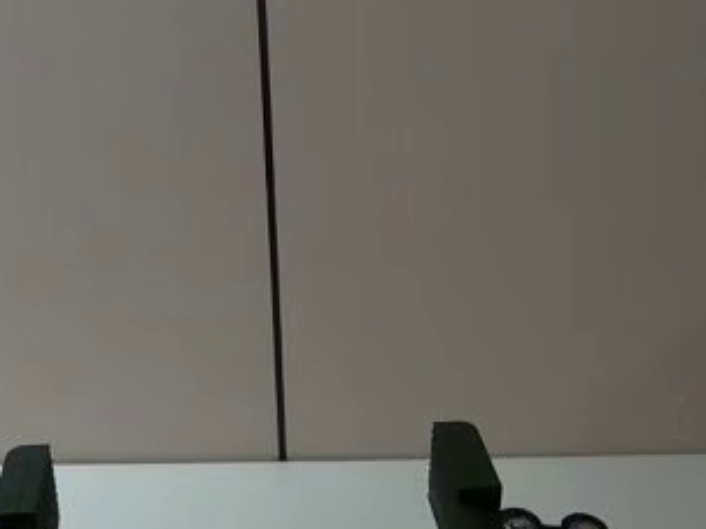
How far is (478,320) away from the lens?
499 mm

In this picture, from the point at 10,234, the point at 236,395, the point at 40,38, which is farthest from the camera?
the point at 236,395

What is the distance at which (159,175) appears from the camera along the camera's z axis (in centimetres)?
45.5

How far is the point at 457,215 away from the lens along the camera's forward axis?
471 mm

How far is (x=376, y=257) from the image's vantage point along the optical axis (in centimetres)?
48.0

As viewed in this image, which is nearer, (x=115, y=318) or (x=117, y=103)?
(x=117, y=103)

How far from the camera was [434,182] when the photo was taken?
0.462m

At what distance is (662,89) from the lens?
44.5 centimetres

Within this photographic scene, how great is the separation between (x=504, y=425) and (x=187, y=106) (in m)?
0.249

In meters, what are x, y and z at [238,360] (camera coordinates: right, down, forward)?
(-0.063, 0.052, 0.506)

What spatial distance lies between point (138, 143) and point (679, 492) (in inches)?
13.28

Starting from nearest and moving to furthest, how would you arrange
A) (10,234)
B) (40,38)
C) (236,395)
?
(40,38)
(10,234)
(236,395)

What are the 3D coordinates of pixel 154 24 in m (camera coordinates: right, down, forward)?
(-0.094, -0.114, 0.421)

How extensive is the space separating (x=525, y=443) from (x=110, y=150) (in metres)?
0.280

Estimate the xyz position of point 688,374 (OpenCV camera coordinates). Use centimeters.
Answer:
(17.4, 5.6, 51.7)

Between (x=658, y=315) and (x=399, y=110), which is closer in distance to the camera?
(x=399, y=110)

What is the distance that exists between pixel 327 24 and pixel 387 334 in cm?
17.0

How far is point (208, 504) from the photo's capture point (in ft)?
1.663

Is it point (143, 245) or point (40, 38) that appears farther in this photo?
point (143, 245)

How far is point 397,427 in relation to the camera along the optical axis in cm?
52.9

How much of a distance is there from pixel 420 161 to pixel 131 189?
146 mm

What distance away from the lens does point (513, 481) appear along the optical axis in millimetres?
527

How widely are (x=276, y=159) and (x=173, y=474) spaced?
198 millimetres
